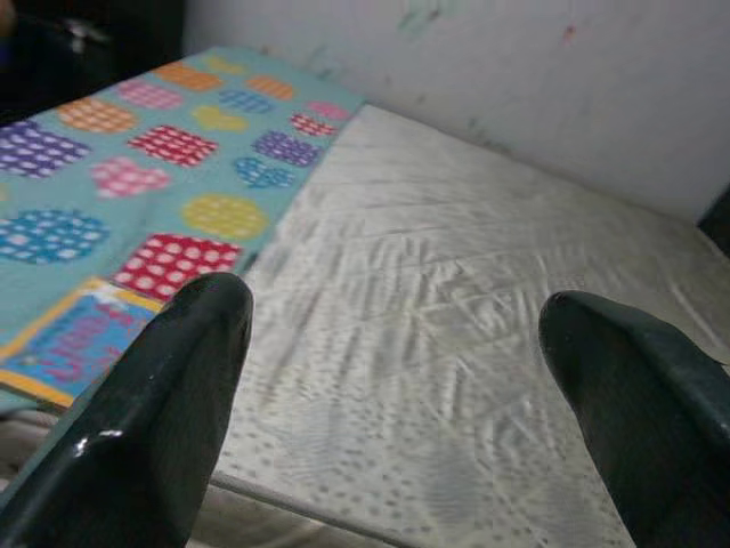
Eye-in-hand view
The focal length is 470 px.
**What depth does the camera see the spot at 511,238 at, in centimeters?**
105.1 cm

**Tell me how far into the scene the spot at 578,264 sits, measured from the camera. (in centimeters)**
105.7 cm

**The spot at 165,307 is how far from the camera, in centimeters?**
8.3 cm

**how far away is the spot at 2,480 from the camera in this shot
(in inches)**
16.5 in

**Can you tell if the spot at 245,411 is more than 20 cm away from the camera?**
yep

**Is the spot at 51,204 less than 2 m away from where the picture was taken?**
yep

